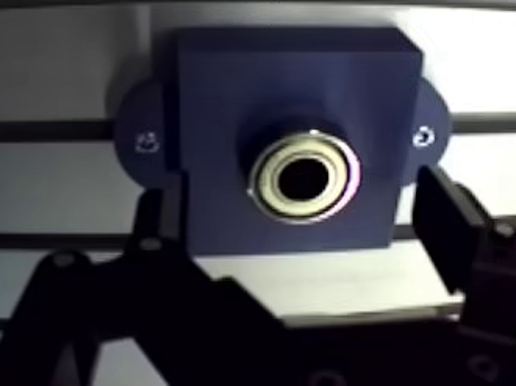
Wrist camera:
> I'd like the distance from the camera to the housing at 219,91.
17.7 cm
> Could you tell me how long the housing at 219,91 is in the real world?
11.9 cm
